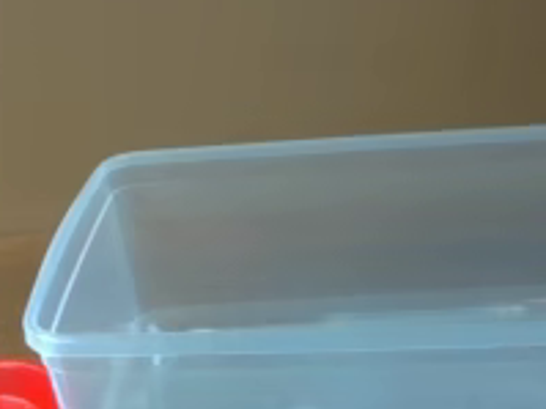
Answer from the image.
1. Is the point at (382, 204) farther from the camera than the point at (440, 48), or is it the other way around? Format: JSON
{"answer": "point at (440, 48)"}
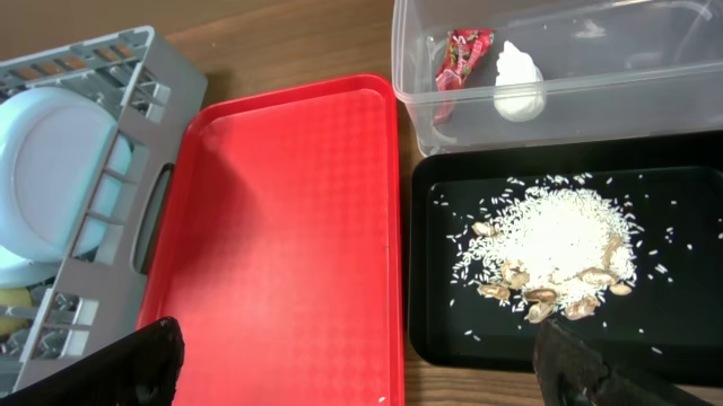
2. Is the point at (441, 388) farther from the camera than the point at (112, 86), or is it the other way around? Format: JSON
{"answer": "point at (112, 86)"}
